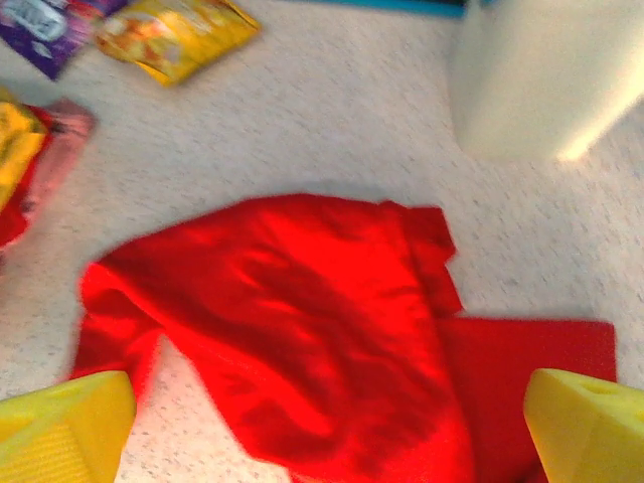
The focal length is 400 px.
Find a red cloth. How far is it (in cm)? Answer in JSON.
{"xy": [307, 304], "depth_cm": 26.6}
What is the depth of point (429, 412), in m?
0.247
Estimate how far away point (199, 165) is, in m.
0.372
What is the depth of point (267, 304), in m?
0.262
